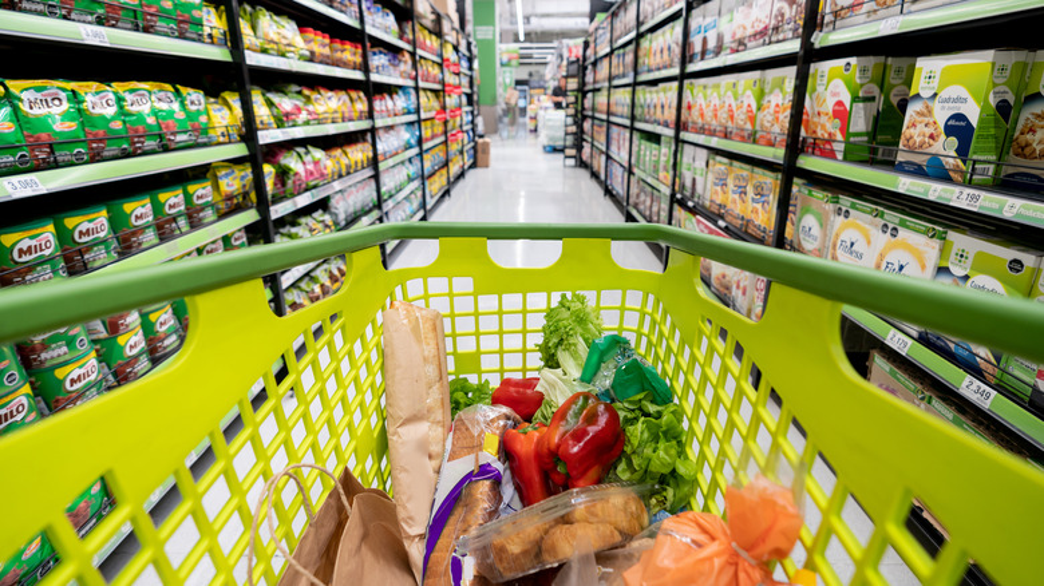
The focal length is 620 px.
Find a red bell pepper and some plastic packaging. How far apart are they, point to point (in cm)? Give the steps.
Red bell pepper: at (581, 442), depth: about 76.3 cm
Plastic packaging: at (557, 530), depth: about 69.4 cm
Gap across the image: about 8.9 cm
Depth gap = 76.3 - 69.4 = 6.9 cm
Straight-line distance = sqrt(gap across the image^2 + depth gap^2) = sqrt(8.9^2 + 6.9^2) = 11.3 cm
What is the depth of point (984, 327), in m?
0.429
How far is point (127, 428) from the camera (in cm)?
49.9
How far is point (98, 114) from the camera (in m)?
1.087
